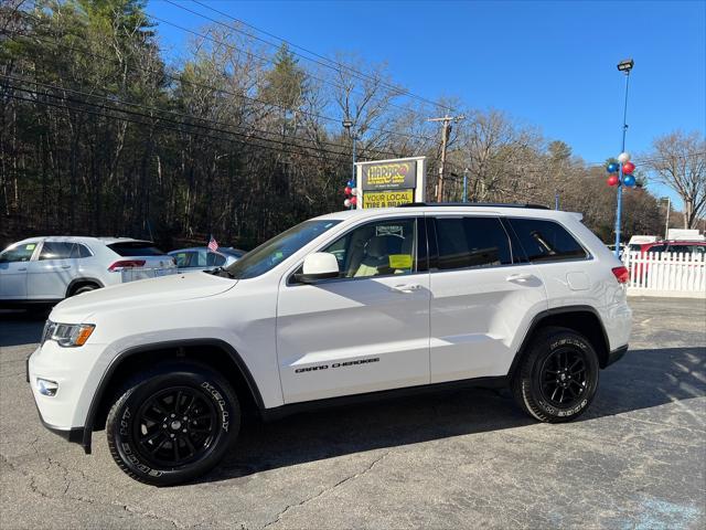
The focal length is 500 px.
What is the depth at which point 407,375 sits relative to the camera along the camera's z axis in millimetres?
3750

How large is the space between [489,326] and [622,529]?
63.7 inches

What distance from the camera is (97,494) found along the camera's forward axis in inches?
123

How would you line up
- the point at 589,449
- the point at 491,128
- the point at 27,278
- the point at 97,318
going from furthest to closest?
the point at 491,128, the point at 27,278, the point at 589,449, the point at 97,318

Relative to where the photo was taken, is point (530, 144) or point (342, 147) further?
point (530, 144)

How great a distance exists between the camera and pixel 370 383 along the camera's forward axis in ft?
12.0

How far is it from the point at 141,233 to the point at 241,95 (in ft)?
33.7

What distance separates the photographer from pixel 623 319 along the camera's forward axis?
4.52 m

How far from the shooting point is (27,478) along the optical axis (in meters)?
3.33

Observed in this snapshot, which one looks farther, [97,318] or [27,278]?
[27,278]

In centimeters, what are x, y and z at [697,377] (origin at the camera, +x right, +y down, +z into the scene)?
(408, 133, 587)

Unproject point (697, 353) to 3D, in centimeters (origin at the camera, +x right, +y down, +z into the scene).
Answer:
(482, 124, 693)

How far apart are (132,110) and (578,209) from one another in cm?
6579

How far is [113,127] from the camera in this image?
27391 millimetres

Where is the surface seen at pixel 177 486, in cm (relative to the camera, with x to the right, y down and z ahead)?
(-115, 145, 324)

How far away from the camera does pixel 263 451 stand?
3.78 m

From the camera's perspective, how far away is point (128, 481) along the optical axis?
3297 mm

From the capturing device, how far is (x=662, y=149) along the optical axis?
183ft

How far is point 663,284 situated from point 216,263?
41.6 ft

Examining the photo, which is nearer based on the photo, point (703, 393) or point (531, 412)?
point (531, 412)

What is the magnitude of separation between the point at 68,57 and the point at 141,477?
86.4ft

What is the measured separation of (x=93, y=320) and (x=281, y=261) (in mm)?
1272

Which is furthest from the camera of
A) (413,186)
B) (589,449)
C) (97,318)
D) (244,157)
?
(244,157)
